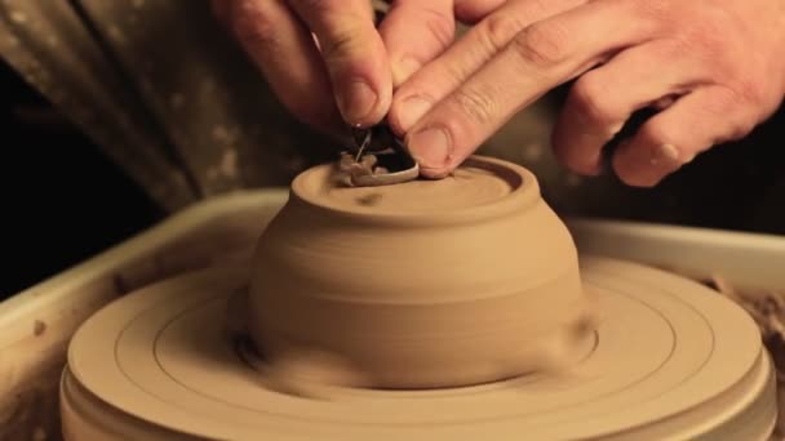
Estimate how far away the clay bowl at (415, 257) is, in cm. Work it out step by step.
Opposite edges: (249, 276), (580, 276)
Real size ~ 12.1 cm
Size in pixels = 580 - 249 = 331 px
Focal length ~ 1900 px
Distance = focal length * real size / size in pixels = 1900 * 12.1 / 331 = 69.5 cm
